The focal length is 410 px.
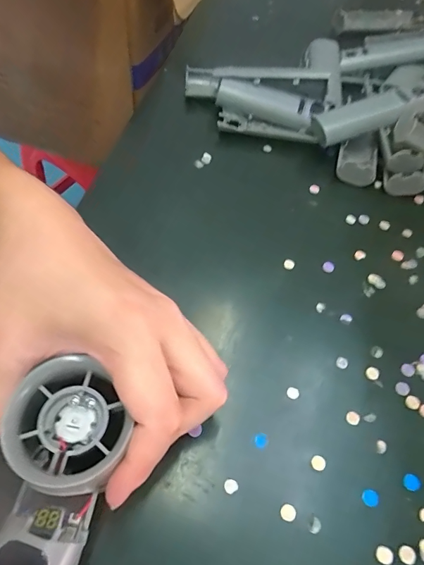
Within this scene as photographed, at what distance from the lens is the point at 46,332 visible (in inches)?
7.54

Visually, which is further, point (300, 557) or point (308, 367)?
point (308, 367)

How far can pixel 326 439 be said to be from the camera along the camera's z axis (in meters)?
0.235

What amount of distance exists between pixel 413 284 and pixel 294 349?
4.24 inches

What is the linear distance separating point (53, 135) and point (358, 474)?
2.030 feet

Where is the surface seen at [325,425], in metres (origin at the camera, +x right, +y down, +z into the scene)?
(0.067, 0.084, 0.239)

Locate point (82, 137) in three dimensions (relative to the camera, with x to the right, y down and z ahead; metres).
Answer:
(-0.197, -0.221, 0.621)

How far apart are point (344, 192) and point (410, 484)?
0.222 metres

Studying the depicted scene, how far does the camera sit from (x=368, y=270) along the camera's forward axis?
0.301m

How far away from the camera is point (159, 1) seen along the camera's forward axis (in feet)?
1.543

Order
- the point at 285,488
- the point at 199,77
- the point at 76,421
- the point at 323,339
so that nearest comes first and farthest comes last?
the point at 76,421 → the point at 285,488 → the point at 323,339 → the point at 199,77

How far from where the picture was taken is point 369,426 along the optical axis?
9.48 inches

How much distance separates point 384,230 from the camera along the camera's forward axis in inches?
12.61

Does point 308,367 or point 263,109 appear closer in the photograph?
point 308,367

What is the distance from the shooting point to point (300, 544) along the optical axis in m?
0.208

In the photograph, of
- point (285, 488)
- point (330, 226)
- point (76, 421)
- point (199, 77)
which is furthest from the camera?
point (199, 77)

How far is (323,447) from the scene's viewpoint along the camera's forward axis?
23.3 cm

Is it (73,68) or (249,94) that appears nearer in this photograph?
(249,94)

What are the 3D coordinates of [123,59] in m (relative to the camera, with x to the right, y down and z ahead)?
(-0.115, -0.292, 0.530)

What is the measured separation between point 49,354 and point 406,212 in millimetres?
290

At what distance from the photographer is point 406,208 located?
336 millimetres

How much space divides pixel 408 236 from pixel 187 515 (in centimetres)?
25.4

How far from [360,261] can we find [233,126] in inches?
6.50
